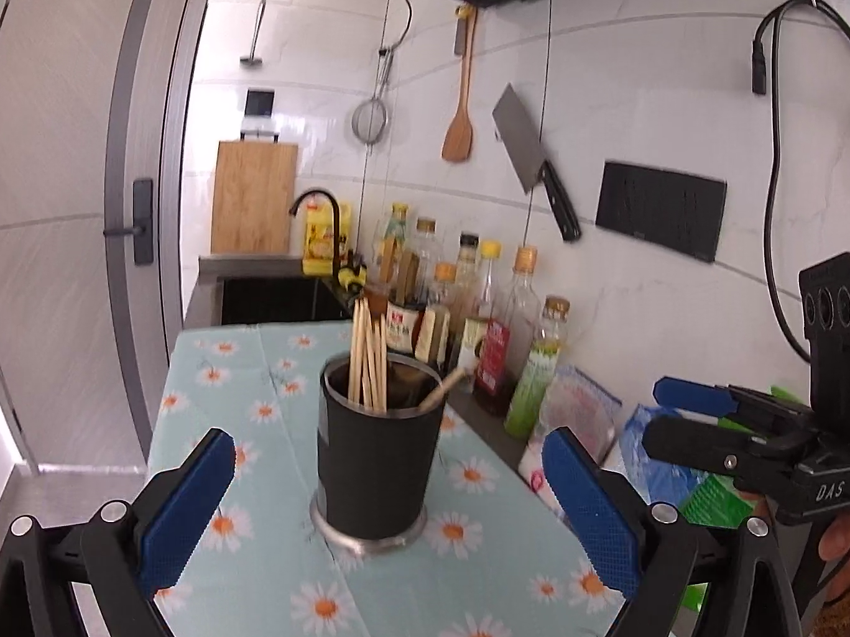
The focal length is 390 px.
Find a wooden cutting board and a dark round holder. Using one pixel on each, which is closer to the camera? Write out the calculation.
Wooden cutting board: pixel (256, 174), depth ≈ 107.2 cm
Dark round holder: pixel (374, 460), depth ≈ 28.4 cm
Comparison: 28.4 < 107.2
Closer to the camera: dark round holder
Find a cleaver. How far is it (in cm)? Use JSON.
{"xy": [518, 135], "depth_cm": 53.8}
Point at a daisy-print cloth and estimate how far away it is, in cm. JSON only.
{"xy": [484, 620], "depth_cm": 25.4}
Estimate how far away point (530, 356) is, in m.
0.497
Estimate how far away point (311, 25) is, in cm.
94.0
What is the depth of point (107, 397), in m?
1.149
